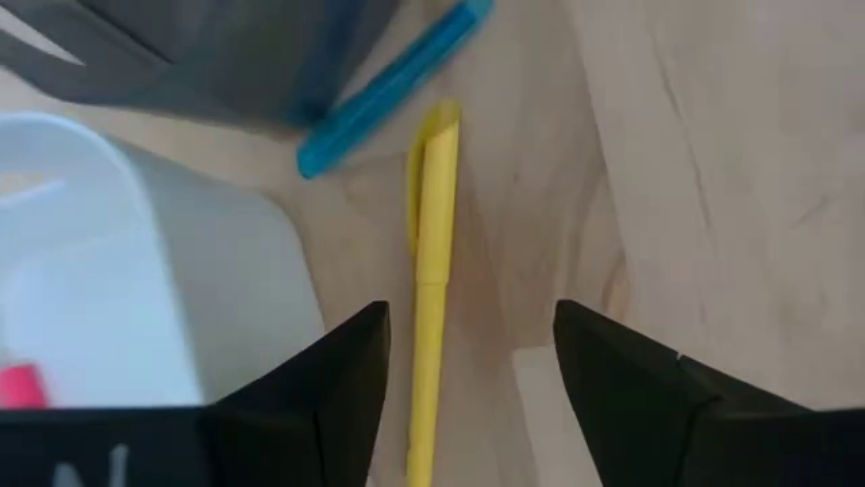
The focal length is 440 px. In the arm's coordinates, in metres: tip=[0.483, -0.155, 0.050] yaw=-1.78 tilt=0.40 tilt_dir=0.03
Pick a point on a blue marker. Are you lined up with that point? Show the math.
Blue marker: at (392, 88)
Going straight down, the gripper lands at: (478, 306)
Offset right in the image ≈ -0.029 m
Offset up in the image ≈ 0.076 m
Image right, in the arm's axes = (cos(yaw), sin(yaw)) = (cos(-1.78), sin(-1.78)) = (-0.208, -0.978)
Image up, in the arm's axes = (-sin(yaw), cos(yaw)) = (0.978, -0.208)
Move = offset right × image right + offset up × image up = -0.029 × (-0.208, -0.978) + 0.076 × (0.978, -0.208) = (0.080, 0.013) m
New position = tip + move = (0.483, -0.155) + (0.080, 0.013) = (0.563, -0.142) m
Length of the move = √(0.080² + 0.013²) = 0.081 m
Lined up (within 0.02 m)? 0.081 ≥ 0.02, so no
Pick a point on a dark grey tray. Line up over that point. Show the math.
Dark grey tray: at (203, 54)
Going straight down, the gripper lands at: (478, 306)
Offset right in the image ≈ -0.054 m
Offset up in the image ≈ 0.057 m
Image right, in the arm's axes = (cos(yaw), sin(yaw)) = (cos(-1.78), sin(-1.78)) = (-0.208, -0.978)
Image up, in the arm's axes = (-sin(yaw), cos(yaw)) = (0.978, -0.208)
Move = offset right × image right + offset up × image up = -0.054 × (-0.208, -0.978) + 0.057 × (0.978, -0.208) = (0.067, 0.041) m
New position = tip + move = (0.483, -0.155) + (0.067, 0.041) = (0.550, -0.114) m
Length of the move = √(0.067² + 0.041²) = 0.079 m
Lined up already (within 0.02 m)? 0.079 ≥ 0.02, so no
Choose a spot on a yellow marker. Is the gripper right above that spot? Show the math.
Yellow marker: at (431, 271)
Going straight down, the gripper lands at: (478, 306)
Offset right in the image ≈ -0.016 m
Offset up in the image ≈ 0.013 m
Image right, in the arm's axes = (cos(yaw), sin(yaw)) = (cos(-1.78), sin(-1.78)) = (-0.208, -0.978)
Image up, in the arm's axes = (-sin(yaw), cos(yaw)) = (0.978, -0.208)
Move = offset right × image right + offset up × image up = -0.016 × (-0.208, -0.978) + 0.013 × (0.978, -0.208) = (0.016, 0.013) m
New position = tip + move = (0.483, -0.155) + (0.016, 0.013) = (0.499, -0.142) m
Length of the move = √(0.016² + 0.013²) = 0.021 m
Lined up (within 0.02 m)? 0.021 ≥ 0.02, so no
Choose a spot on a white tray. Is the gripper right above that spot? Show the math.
White tray: at (135, 271)
Going straight down, the gripper lands at: (478, 306)
Offset right in the image ≈ -0.133 m
Offset up in the image ≈ 0.013 m
Image right, in the arm's axes = (cos(yaw), sin(yaw)) = (cos(-1.78), sin(-1.78)) = (-0.208, -0.978)
Image up, in the arm's axes = (-sin(yaw), cos(yaw)) = (0.978, -0.208)
Move = offset right × image right + offset up × image up = -0.133 × (-0.208, -0.978) + 0.013 × (0.978, -0.208) = (0.040, 0.127) m
New position = tip + move = (0.483, -0.155) + (0.040, 0.127) = (0.523, -0.028) m
Length of the move = √(0.040² + 0.127²) = 0.133 m
Lined up (within 0.02 m)? 0.133 ≥ 0.02, so no
